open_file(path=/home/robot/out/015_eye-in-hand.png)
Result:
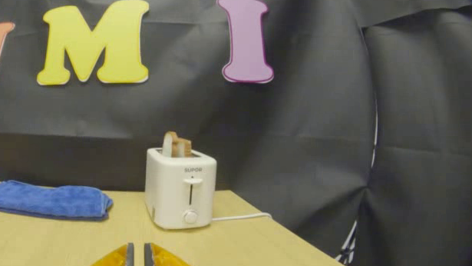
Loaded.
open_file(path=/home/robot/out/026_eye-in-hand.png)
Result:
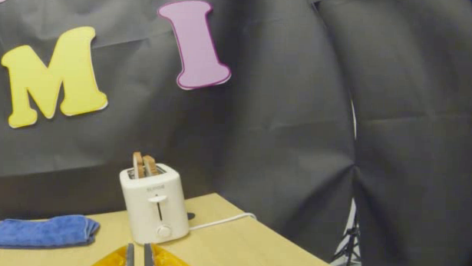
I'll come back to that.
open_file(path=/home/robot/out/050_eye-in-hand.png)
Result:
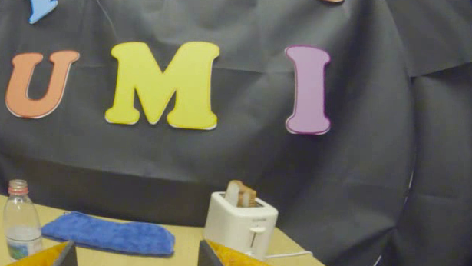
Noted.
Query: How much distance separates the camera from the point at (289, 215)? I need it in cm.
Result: 82.8cm
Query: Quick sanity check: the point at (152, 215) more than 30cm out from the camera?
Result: Yes
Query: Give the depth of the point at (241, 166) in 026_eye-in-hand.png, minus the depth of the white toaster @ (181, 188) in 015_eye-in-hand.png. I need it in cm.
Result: 32.8cm
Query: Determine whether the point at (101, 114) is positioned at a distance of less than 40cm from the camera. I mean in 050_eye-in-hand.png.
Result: No
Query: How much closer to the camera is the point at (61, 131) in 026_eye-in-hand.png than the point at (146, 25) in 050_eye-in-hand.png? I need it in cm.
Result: 16.4cm
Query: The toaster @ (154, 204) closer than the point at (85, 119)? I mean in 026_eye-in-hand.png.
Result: Yes
